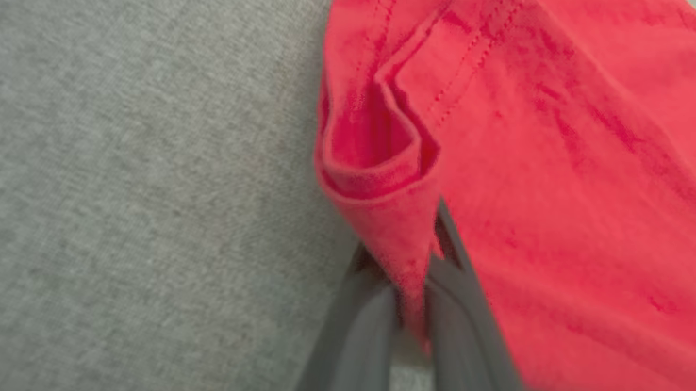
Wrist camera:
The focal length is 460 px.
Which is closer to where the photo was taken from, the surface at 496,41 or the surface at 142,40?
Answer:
surface at 142,40
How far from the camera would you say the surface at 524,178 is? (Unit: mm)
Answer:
129
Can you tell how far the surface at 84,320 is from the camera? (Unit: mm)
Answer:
86
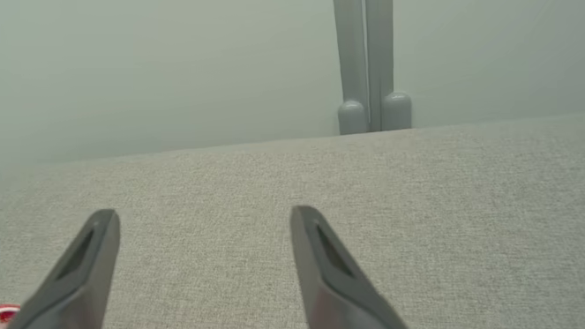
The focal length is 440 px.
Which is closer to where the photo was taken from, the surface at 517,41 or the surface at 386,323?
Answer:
surface at 386,323
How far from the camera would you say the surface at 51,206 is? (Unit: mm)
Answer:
396
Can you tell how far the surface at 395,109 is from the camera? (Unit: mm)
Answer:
717
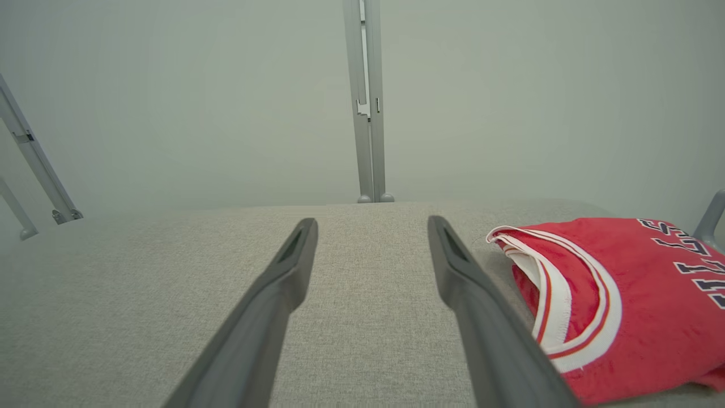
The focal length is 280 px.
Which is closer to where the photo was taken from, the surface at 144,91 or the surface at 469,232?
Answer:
surface at 469,232
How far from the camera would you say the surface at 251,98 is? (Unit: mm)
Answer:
706
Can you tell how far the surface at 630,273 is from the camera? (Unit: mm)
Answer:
223
